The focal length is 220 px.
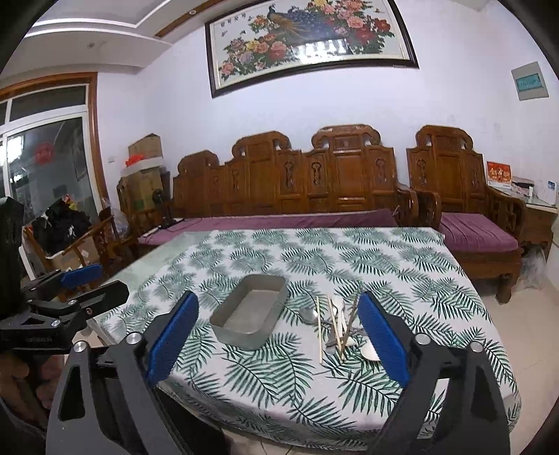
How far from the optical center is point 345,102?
1336 millimetres

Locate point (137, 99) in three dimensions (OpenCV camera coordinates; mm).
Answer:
(-1780, -1719, 1864)

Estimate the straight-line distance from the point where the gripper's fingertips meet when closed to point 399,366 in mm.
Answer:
81

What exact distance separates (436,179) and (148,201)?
255.1 cm

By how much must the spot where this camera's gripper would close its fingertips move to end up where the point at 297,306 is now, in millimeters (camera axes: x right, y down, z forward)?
(46, 134, 379)

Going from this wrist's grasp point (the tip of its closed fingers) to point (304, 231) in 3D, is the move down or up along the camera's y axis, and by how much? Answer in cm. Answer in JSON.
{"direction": "up", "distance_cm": 5.9}

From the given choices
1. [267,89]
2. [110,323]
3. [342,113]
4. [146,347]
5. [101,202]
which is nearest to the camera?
[146,347]

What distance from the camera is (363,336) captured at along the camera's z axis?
1.251 ft

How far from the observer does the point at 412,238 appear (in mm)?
735

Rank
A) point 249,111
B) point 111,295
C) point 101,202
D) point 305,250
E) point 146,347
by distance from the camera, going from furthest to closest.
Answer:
point 101,202, point 249,111, point 305,250, point 111,295, point 146,347

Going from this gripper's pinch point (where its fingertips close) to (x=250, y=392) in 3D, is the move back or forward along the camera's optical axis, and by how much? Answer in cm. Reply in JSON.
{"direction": "forward", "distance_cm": 16.9}

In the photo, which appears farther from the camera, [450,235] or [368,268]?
[450,235]

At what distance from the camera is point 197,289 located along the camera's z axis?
0.635 meters

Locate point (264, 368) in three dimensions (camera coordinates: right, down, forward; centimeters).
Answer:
(-2.6, 24.6, 34.9)

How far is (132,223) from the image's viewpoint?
1721 millimetres

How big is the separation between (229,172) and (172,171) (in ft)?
2.657

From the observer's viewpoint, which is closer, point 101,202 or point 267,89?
point 267,89

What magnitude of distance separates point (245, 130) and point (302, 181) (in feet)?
2.257

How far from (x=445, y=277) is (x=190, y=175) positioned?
84.84 inches

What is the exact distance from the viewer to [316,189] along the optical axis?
61.81 inches

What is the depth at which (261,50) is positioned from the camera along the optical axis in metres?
1.336

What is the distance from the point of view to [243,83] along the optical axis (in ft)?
4.987

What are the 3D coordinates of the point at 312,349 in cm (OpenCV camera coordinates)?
(6.7, 22.2, 37.8)

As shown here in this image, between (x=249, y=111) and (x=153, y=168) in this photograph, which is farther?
(x=153, y=168)

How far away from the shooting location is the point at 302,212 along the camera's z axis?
5.350ft

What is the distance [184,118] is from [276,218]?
147.3cm

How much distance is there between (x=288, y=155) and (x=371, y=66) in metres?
1.022
